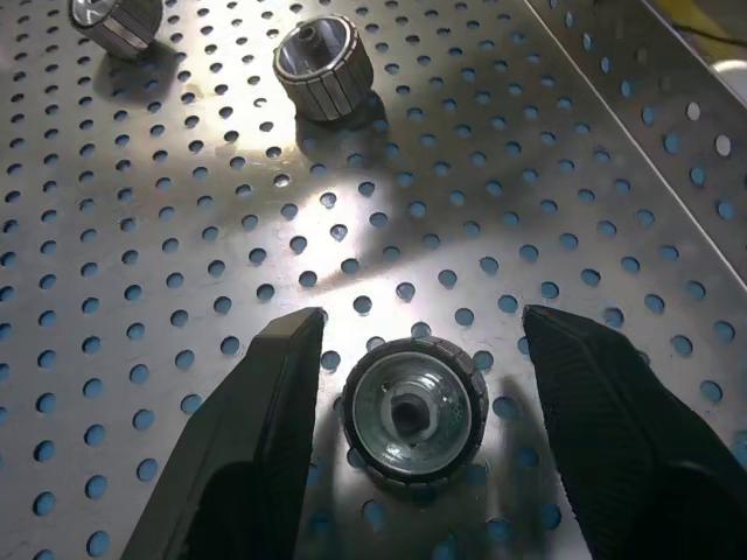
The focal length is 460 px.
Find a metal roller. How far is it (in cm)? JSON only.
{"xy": [322, 67], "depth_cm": 17.3}
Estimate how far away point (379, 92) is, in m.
0.190
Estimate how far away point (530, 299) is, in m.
0.146
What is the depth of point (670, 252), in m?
0.150
